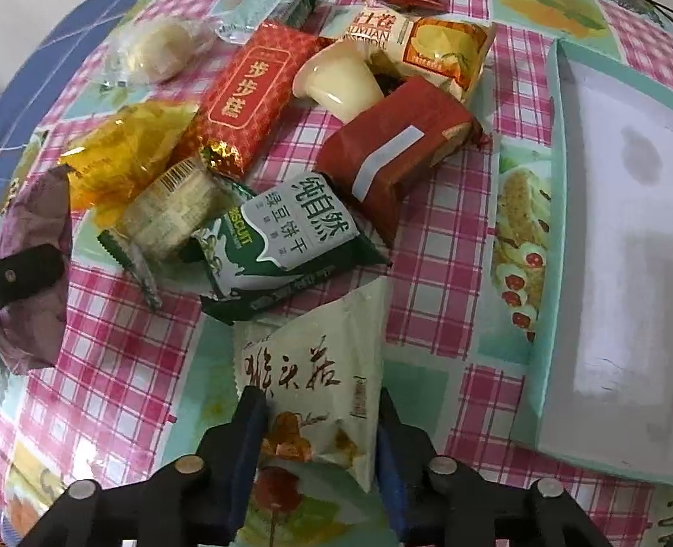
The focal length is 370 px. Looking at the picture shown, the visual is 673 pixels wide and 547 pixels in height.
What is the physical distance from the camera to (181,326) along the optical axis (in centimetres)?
16.5

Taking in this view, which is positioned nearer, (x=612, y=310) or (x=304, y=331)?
(x=304, y=331)

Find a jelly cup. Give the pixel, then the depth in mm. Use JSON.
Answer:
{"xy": [335, 78], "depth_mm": 170}

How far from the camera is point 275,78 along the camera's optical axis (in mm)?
190

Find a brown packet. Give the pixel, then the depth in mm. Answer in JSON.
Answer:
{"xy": [399, 142], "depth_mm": 155}

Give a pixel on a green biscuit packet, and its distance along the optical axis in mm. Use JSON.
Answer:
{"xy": [280, 243], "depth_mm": 144}

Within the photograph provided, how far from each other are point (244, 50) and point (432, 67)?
4.66 inches

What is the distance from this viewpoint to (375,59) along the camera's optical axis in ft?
0.608

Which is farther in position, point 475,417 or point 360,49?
point 360,49

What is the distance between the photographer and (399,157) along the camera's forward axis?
0.501 feet

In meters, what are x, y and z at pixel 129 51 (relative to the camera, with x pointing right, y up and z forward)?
(-0.147, 0.167, 0.201)

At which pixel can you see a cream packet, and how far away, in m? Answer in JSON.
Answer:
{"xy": [321, 386], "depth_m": 0.101}

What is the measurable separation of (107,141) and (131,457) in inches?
6.68

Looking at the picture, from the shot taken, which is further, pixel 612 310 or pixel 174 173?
pixel 174 173

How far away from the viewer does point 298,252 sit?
14.2 centimetres

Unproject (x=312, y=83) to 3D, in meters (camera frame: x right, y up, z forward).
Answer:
(-0.011, 0.100, 0.174)

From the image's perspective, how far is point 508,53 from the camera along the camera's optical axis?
20.1 cm

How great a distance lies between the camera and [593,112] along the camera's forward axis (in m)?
0.173

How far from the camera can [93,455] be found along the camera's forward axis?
14.4 centimetres

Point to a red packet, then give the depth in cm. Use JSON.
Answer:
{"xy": [244, 89], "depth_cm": 19.4}

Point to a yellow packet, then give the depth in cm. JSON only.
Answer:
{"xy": [126, 155], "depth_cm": 17.1}

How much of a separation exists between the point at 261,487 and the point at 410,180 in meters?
0.146

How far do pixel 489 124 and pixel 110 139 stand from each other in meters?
0.212
